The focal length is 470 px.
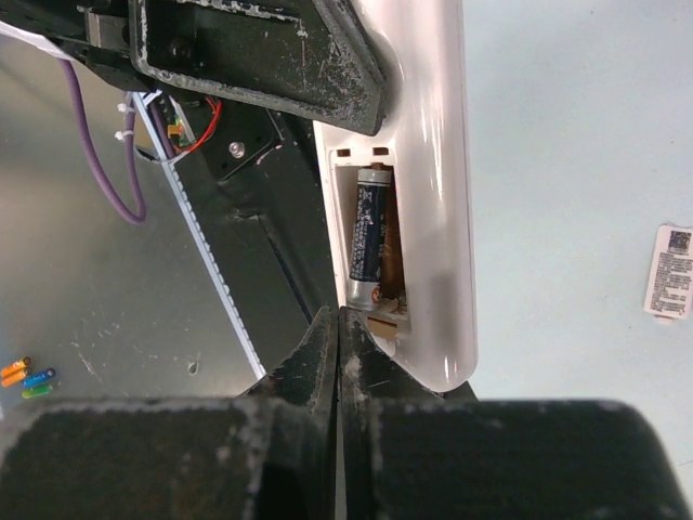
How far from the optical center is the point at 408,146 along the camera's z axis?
0.121 metres

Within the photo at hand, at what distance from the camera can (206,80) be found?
13.5 centimetres

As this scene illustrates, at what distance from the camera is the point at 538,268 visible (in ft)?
1.045

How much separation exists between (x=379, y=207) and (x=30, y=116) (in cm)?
54.9

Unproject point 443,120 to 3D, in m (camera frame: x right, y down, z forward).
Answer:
(0.024, -0.035, 0.117)

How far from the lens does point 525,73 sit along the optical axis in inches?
12.76

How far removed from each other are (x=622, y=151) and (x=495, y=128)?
82 millimetres

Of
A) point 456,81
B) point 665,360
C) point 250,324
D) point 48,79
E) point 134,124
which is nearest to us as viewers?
point 456,81

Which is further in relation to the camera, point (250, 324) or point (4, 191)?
point (4, 191)

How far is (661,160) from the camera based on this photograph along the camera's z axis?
0.293m

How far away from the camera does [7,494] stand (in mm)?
30

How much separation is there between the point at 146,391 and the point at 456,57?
432mm

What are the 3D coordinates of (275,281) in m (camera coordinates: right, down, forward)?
(-0.060, 0.018, 0.393)

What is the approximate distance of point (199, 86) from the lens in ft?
0.446

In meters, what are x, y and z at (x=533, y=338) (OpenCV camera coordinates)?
(0.128, 0.054, 0.319)

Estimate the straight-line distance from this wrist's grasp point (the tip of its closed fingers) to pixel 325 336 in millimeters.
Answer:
37

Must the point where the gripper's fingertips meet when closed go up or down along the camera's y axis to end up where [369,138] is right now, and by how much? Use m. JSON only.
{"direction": "up", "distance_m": 0.051}

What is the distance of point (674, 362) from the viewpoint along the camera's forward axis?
288 millimetres

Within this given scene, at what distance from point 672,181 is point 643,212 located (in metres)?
0.025

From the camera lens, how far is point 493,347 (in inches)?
12.94

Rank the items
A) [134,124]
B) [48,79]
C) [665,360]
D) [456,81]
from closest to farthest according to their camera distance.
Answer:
[456,81], [665,360], [134,124], [48,79]

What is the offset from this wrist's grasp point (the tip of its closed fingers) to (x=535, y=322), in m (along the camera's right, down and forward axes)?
(0.131, 0.025, 0.169)

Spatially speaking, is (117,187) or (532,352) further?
(117,187)

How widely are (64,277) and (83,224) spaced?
0.205 ft

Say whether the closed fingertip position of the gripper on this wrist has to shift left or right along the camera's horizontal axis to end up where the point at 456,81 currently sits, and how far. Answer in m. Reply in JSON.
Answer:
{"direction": "right", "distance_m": 0.030}

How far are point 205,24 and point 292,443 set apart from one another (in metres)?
0.137

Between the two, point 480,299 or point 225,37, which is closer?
point 225,37
